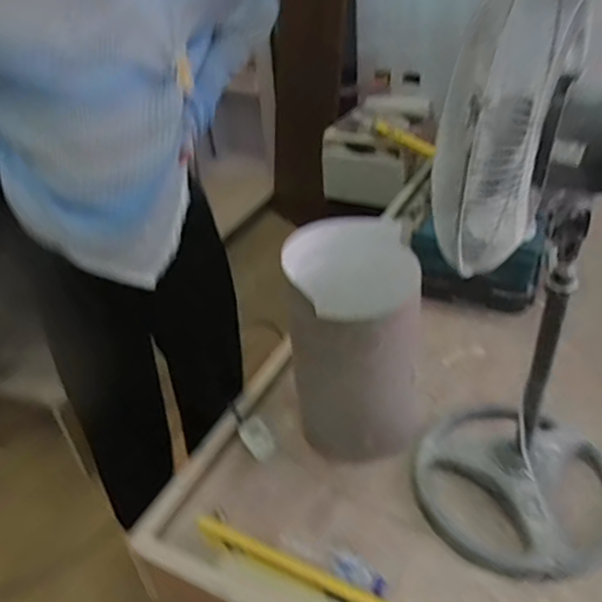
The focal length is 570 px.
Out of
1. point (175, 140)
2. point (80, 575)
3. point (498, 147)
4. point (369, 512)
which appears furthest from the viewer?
point (80, 575)

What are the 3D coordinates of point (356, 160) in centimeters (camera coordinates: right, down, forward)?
(21.9, -56.1, 228.2)

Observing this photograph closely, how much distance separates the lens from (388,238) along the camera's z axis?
112.1 cm

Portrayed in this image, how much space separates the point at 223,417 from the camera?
51.51 inches

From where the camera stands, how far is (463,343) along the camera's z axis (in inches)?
58.54

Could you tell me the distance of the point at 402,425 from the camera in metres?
1.216

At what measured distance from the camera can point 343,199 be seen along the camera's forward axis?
2389 mm

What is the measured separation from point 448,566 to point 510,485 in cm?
19.0

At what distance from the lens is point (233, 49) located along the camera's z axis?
1.065 m

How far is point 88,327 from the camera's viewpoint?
1152 millimetres

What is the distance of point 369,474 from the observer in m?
1.169

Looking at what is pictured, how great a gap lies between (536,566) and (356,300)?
56.5 centimetres

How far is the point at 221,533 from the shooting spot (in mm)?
1072

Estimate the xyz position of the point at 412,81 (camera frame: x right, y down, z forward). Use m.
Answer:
(0.468, -0.920, 2.409)

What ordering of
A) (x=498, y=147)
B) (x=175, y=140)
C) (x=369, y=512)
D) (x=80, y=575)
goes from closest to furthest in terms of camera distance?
(x=498, y=147), (x=175, y=140), (x=369, y=512), (x=80, y=575)

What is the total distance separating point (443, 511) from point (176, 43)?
96.2 cm

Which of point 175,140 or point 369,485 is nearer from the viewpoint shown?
point 175,140

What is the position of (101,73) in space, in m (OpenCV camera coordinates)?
(-0.308, -0.350, 0.882)

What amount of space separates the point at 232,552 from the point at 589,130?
88.5 cm

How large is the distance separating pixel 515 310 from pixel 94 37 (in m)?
1.208

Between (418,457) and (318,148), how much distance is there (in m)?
1.639

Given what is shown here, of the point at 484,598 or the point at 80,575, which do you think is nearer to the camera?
the point at 484,598

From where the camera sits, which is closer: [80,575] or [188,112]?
[188,112]
